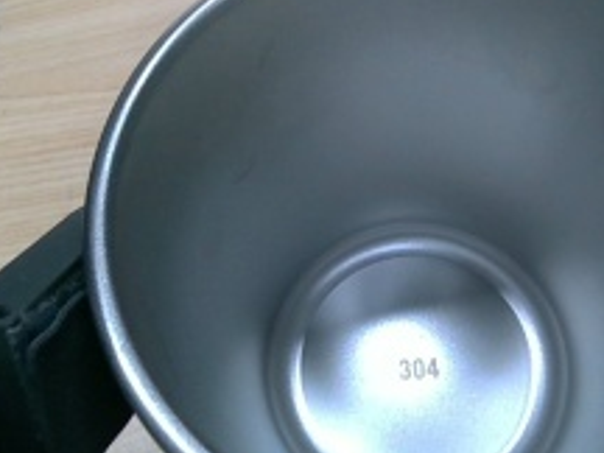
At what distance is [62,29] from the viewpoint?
0.23m

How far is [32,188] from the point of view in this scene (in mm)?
203

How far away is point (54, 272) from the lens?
0.244ft

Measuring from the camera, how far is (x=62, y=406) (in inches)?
2.89

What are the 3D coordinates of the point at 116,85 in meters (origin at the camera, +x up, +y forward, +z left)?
(0.050, 0.218, 0.064)

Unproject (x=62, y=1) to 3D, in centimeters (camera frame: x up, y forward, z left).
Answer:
(8.7, 24.0, 9.1)

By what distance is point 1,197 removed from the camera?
0.20 meters

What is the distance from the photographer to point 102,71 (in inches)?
8.74

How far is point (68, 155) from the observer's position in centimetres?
20.7

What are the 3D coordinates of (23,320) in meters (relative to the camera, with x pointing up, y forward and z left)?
(-0.010, 0.068, 0.029)

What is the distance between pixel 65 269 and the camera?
75 mm

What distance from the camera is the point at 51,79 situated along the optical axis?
22.3 cm
